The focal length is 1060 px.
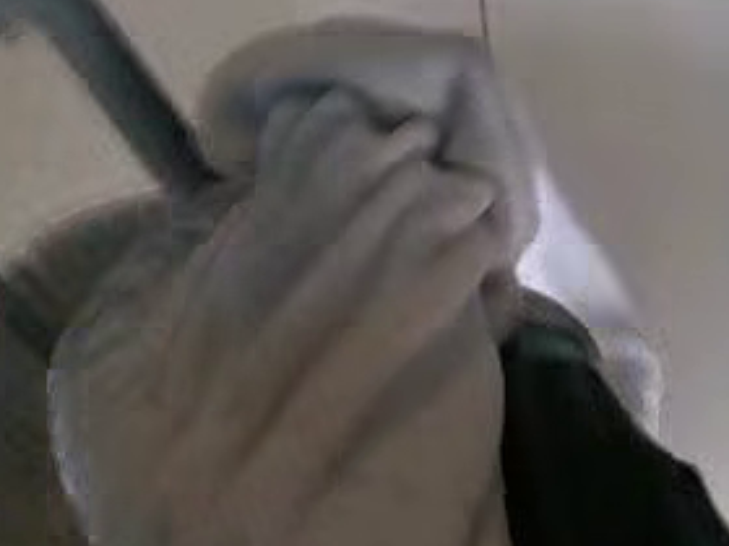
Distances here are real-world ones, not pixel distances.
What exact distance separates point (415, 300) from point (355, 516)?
0.016m

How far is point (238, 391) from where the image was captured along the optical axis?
2.59 inches

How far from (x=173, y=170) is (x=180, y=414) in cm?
2.9

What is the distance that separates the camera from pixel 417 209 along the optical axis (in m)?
0.074

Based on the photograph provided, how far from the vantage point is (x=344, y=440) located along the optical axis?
64 millimetres

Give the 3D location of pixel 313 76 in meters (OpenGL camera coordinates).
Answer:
(-0.004, 0.015, -0.079)

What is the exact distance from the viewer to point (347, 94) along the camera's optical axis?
0.078 m

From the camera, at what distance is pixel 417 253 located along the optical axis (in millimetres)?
72

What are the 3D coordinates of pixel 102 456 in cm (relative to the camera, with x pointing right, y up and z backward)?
(-1.7, -1.2, -6.7)

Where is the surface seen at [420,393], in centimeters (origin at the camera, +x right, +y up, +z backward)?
(0.3, -0.8, -6.8)

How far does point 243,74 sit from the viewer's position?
8.1cm

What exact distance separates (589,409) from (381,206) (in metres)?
0.020

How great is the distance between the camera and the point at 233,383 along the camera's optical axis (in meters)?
0.066

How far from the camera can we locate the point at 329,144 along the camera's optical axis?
2.97 inches

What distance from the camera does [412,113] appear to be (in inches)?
3.12

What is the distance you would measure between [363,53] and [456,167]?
0.45 inches

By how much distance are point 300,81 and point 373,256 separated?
0.65 inches

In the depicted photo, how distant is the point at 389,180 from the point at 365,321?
0.038 ft
